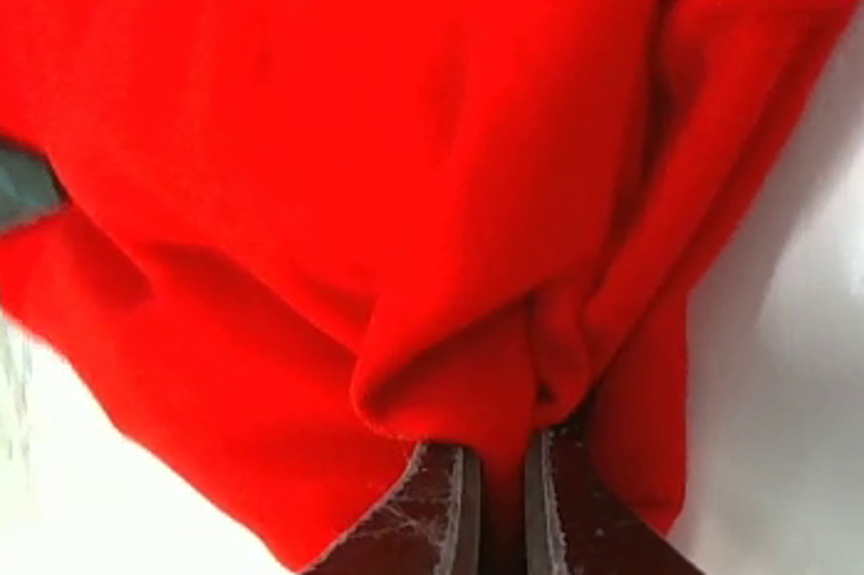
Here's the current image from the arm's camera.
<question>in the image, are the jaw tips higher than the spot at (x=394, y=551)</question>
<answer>yes</answer>
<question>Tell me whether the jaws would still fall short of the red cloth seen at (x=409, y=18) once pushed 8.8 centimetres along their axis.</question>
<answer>no</answer>
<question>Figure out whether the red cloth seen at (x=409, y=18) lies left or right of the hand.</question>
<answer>left</answer>
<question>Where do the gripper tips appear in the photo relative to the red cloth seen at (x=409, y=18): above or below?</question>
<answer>below</answer>
